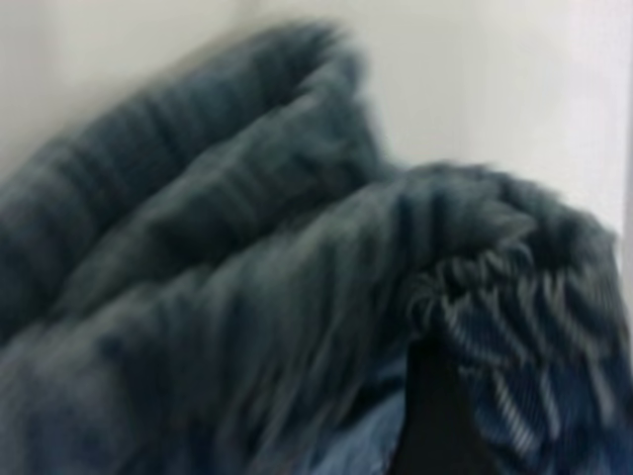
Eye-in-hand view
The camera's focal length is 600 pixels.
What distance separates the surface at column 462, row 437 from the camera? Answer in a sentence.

It's 3.5 inches away.

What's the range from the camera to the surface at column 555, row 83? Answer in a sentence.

It's roughly 5.7 inches from the lens.

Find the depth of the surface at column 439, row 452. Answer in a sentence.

Its depth is about 3.4 inches.

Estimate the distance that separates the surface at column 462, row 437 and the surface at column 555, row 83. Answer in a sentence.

They're about 3.7 inches apart.

